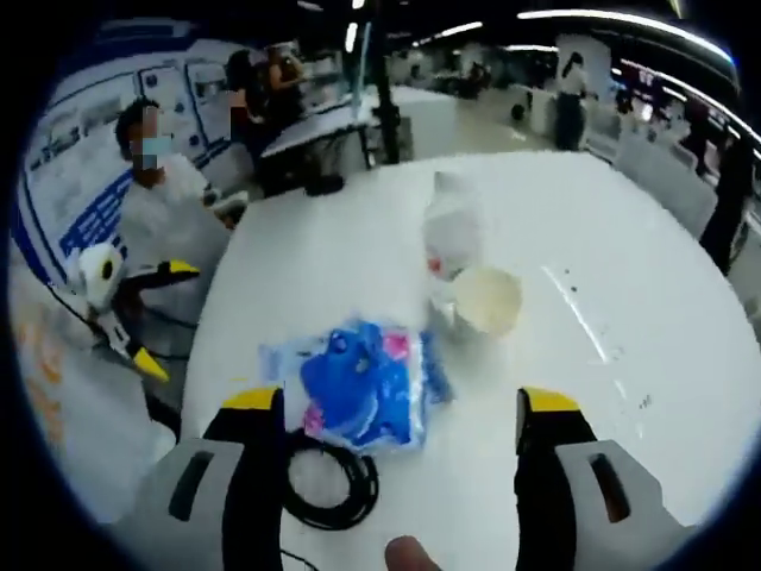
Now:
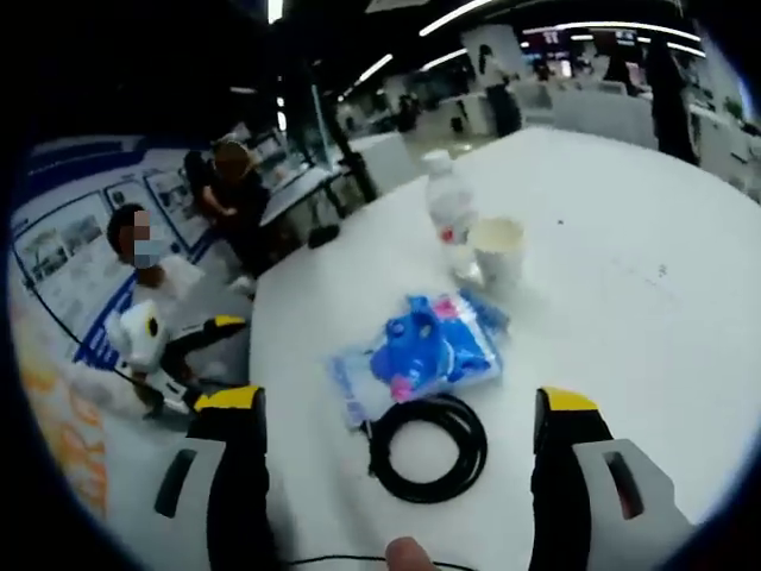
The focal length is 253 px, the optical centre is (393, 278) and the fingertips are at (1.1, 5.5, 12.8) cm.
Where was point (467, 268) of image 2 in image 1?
[444, 305]
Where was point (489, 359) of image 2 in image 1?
[412, 430]
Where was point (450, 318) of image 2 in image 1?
[395, 360]
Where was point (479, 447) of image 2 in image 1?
[366, 501]
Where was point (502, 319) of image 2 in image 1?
[446, 394]
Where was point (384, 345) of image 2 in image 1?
[321, 355]
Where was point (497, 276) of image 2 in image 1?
[467, 339]
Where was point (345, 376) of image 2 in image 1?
[275, 371]
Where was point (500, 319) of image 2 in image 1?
[444, 392]
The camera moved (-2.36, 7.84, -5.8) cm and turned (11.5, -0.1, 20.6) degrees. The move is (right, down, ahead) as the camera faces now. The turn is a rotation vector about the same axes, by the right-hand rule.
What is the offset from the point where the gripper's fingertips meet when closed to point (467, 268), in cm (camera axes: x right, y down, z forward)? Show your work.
Match in image 1: (444, 305)
Lens distortion: small
Without the rotation = (444, 305) rotated by (-11.5, 0.1, -20.6) degrees = (462, 336)
Disparity in y = 336 - 268 = 68 px
Pixels from centre = 336 - 278 = 58 px
Depth = (focal length * move down - pixels from centre * move ahead) / disparity = (253 * 7.84 - 58 * (-5.8)) / 68 = (1983.52 - (-336.4)) / 68 = 2319.92 / 68 = 34.1 cm
Right of the camera ≈ 10.3 cm
Down from the camera ≈ -1.4 cm
From the fingertips = (right, down, depth) - fingertips = (10.3, -1.4, 34.1) - (1.1, 5.5, 12.8) = (9.2, -6.9, 21.3) cm
Between the fingers? no
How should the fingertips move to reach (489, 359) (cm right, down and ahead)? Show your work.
Match in image 1: (412, 430)
Lens distortion: too large to triangulate
Depth ≈ 21.9 cm
Right of the camera ≈ 9.1 cm
Down from the camera ≈ 7.7 cm
From the fingertips = (right, down, depth) - fingertips = (9.1, 7.7, 21.9) - (1.1, 5.5, 12.8) = (8.0, 2.2, 9.1) cm
Between the fingers? no
